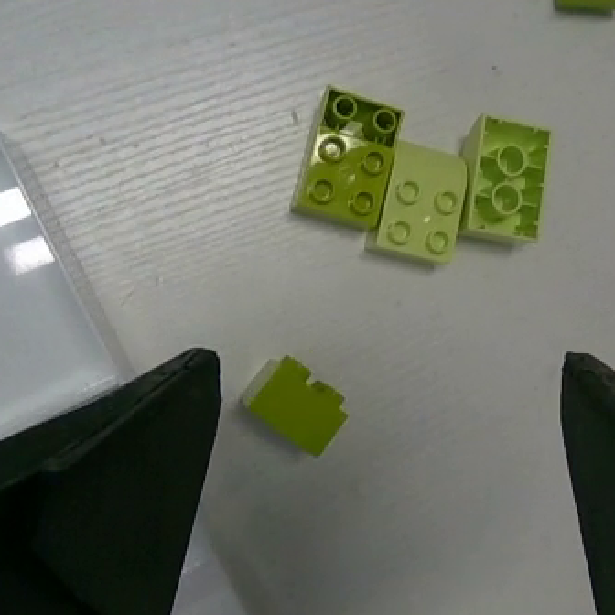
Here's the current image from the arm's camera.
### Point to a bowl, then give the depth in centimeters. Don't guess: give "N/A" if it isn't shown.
N/A

